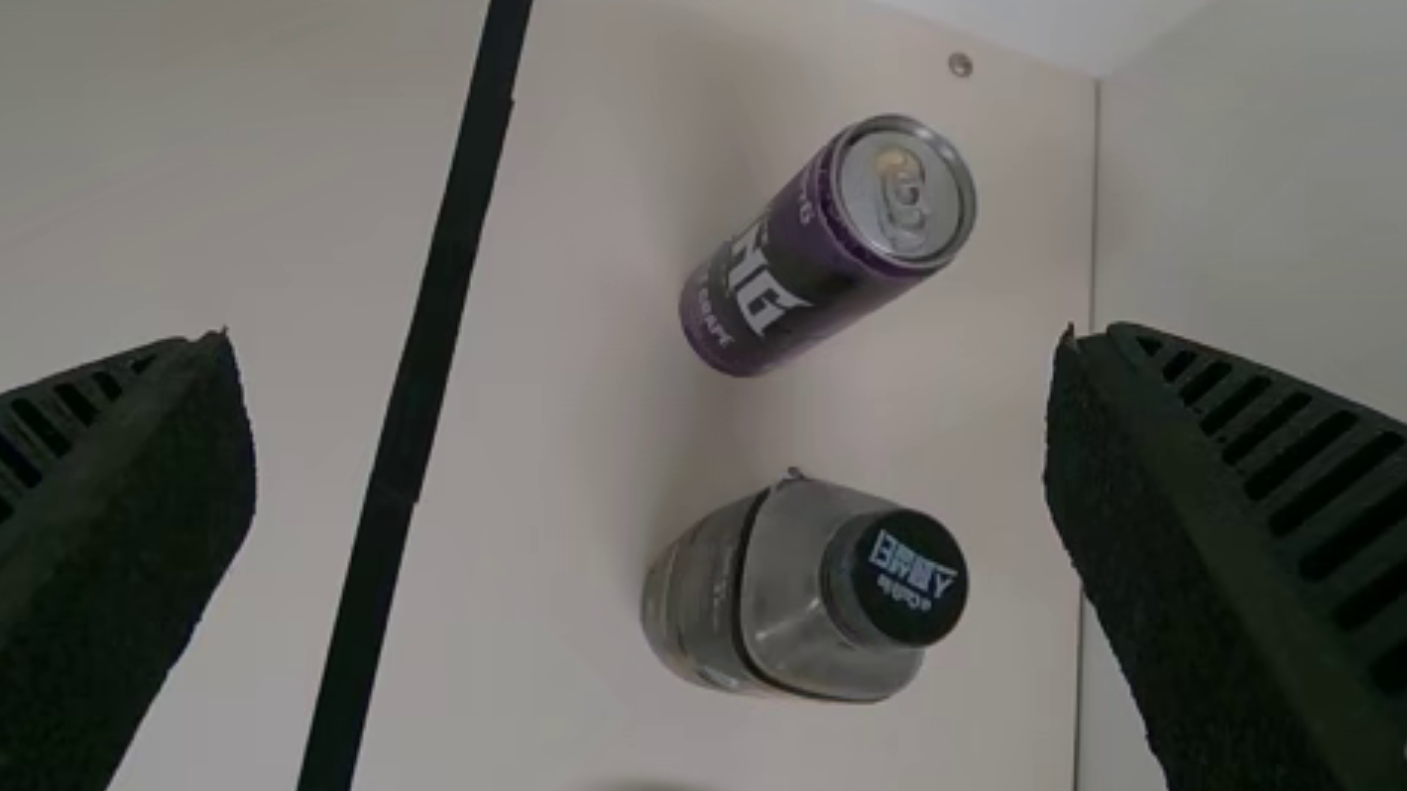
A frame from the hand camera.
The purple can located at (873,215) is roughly 5.2 centimetres across.
